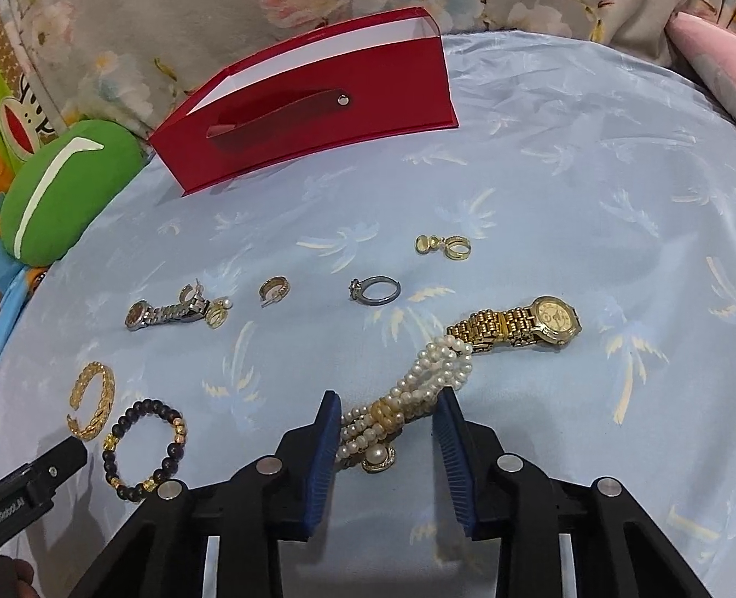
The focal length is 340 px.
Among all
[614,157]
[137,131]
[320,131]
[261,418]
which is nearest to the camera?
[261,418]

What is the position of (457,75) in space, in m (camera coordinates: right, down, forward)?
(0.117, -0.310, 0.383)

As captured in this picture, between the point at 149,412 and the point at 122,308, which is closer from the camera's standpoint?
the point at 149,412

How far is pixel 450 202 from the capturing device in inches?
7.98

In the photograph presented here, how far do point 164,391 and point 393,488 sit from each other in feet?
0.445

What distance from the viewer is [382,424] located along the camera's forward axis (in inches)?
4.52

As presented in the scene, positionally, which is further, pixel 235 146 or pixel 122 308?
pixel 235 146

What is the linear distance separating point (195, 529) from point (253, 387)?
0.095 m

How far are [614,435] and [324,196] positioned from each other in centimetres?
23.5

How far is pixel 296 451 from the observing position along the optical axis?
80 millimetres

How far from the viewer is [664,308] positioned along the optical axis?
0.381 feet

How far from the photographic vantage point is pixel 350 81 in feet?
0.832

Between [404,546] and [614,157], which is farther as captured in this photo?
[614,157]

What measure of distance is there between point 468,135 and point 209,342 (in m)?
0.259

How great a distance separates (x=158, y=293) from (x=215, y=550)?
19.1cm

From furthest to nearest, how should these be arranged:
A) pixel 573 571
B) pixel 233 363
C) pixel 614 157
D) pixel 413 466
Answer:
1. pixel 614 157
2. pixel 233 363
3. pixel 413 466
4. pixel 573 571

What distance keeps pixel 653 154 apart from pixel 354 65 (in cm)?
27.6

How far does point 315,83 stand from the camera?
256mm

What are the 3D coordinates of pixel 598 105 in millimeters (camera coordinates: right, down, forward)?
(267, -237, 285)

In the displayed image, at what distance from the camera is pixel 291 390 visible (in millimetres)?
142

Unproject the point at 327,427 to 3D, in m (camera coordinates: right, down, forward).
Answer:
(-0.012, 0.037, 0.093)

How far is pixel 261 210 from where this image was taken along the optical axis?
26.3 centimetres

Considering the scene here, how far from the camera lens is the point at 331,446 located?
3.65 inches
